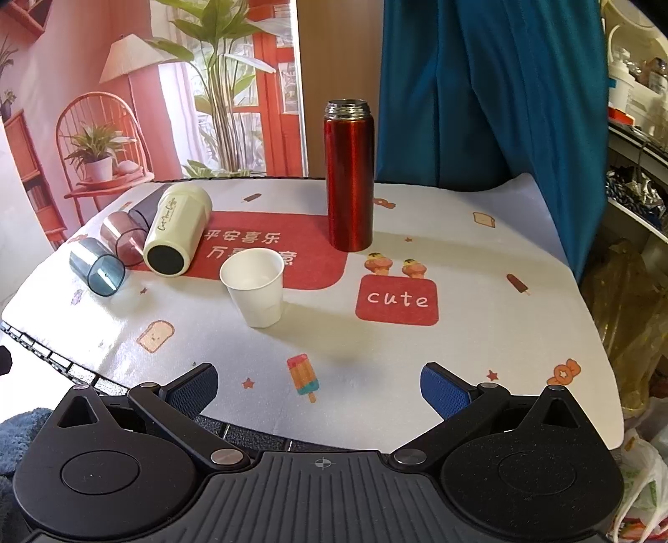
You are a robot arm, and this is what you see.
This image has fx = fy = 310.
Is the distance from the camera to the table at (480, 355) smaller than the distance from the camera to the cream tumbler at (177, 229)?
yes
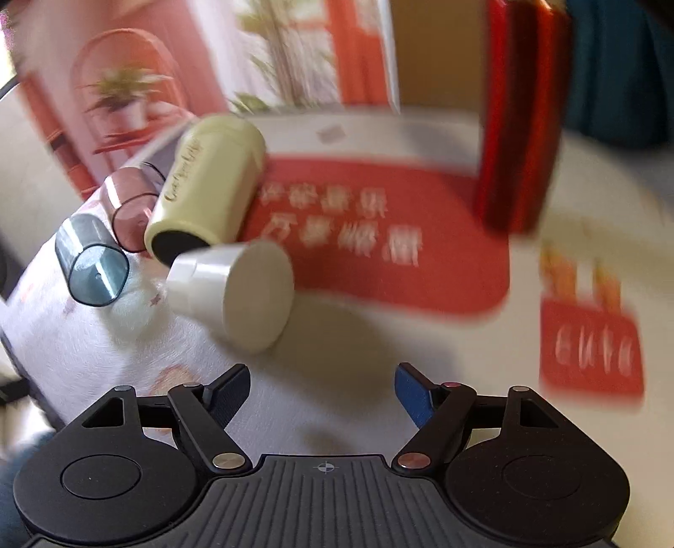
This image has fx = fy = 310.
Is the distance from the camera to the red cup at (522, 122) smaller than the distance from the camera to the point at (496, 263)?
yes
